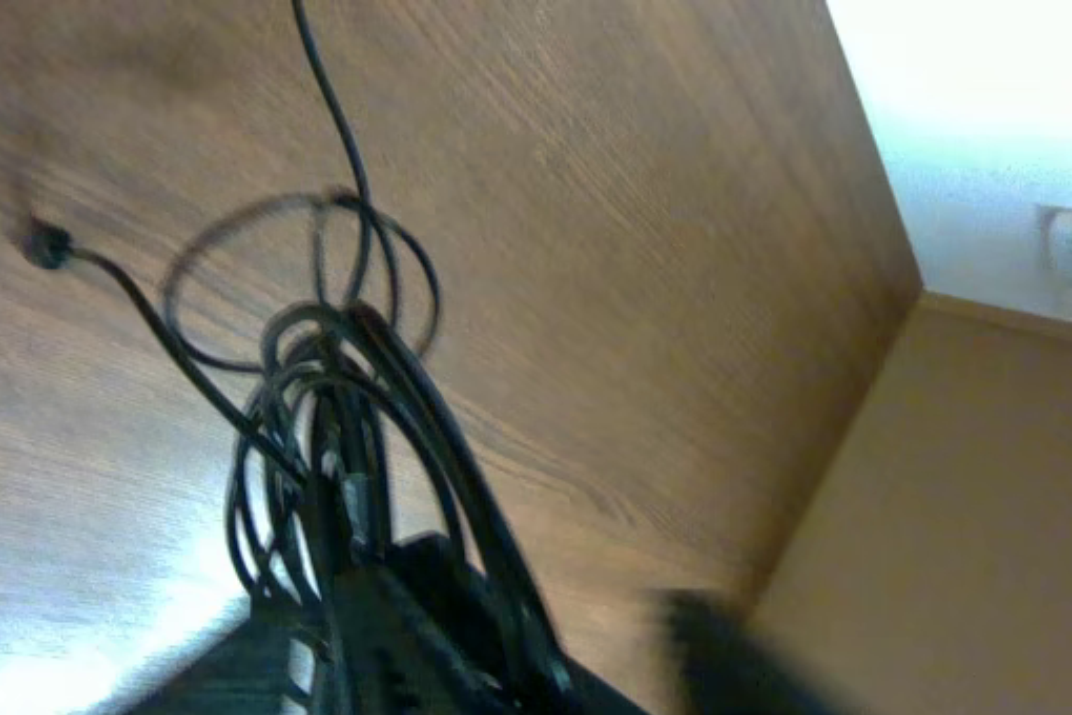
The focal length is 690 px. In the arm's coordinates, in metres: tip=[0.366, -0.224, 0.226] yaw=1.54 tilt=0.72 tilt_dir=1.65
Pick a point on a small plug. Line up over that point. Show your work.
Small plug: pixel (47, 240)
Spot straight below the gripper: (96, 288)
Error right in the image ≈ -0.013 m
Error up in the image ≈ 0.020 m
Image right, in the arm's axes = (cos(yaw), sin(yaw)) = (cos(1.54), sin(1.54)) = (0.031, 1.000)
Image up, in the arm's axes = (-sin(yaw), cos(yaw)) = (-1.000, 0.031)
Move = error right × image right + error up × image up = -0.013 × (0.031, 1.000) + 0.020 × (-1.000, 0.031) = (-0.020, -0.012) m
Target = tip + move = (0.366, -0.224) + (-0.020, -0.012) = (0.346, -0.236) m
Length of the move = √((-0.020)² + (-0.012)²) = 0.023 m
Lined up already (within 0.02 m)? 0.023 ≥ 0.02, so no
